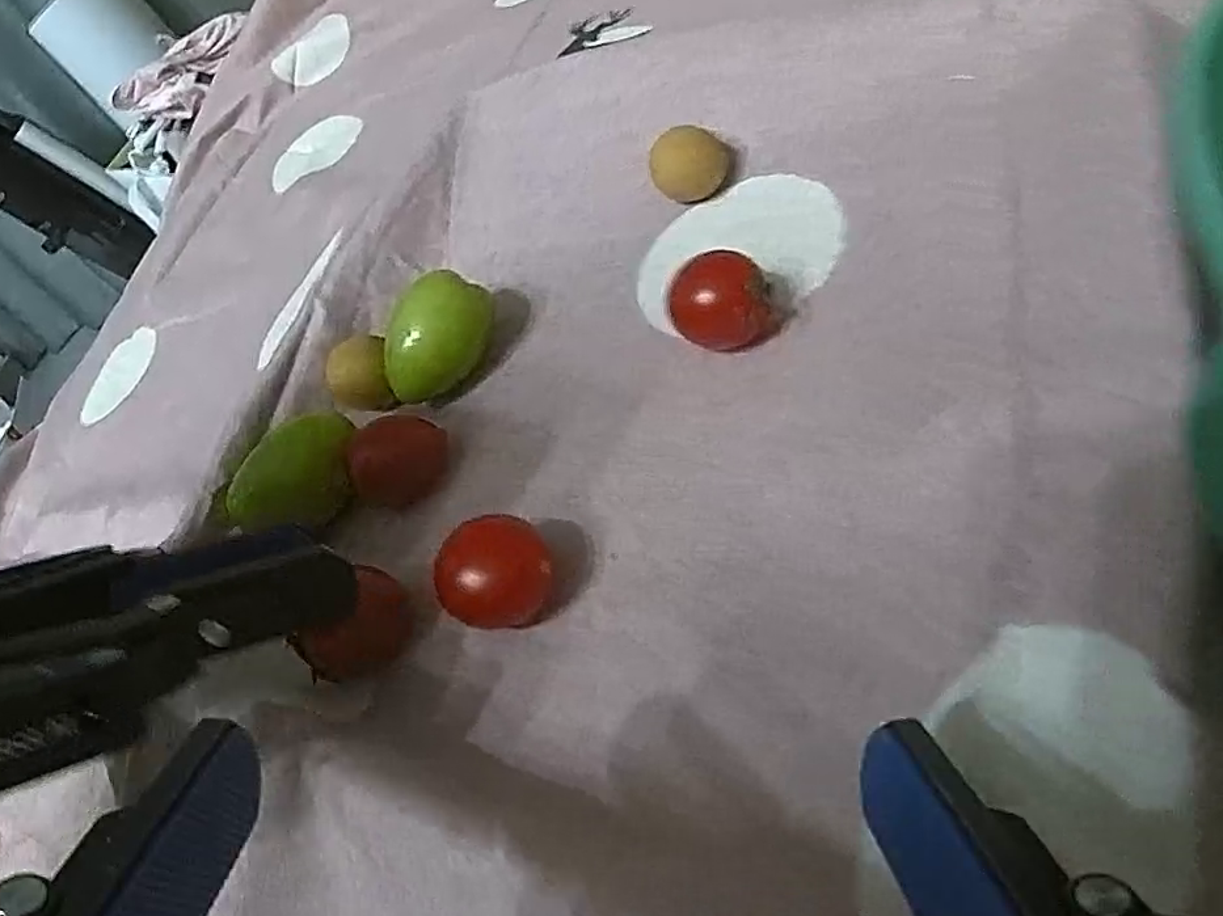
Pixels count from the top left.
the tomato at (496, 572) aperture needed (cm): 3.0
farther item, the tomato at (496, 572) vs the green mango at (291, 484): green mango
